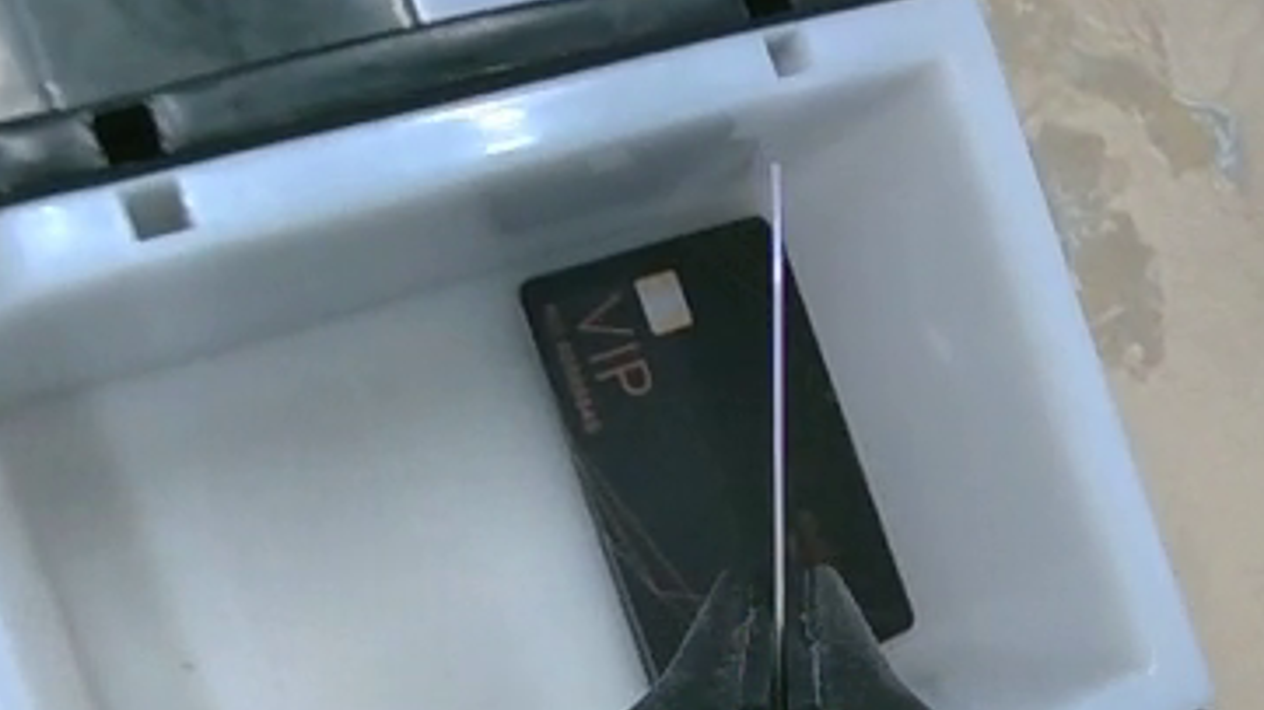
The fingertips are 113 millimeters off the work surface.
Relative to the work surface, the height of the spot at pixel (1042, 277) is 77 millimeters.
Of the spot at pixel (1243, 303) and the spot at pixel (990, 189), the spot at pixel (990, 189) is higher.
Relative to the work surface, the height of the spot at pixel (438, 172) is 77 millimeters.
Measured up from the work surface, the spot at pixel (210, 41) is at 0 millimeters.
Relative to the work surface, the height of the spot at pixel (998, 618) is 43 millimeters.
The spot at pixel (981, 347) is 64 millimeters above the work surface.
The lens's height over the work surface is 252 millimeters.
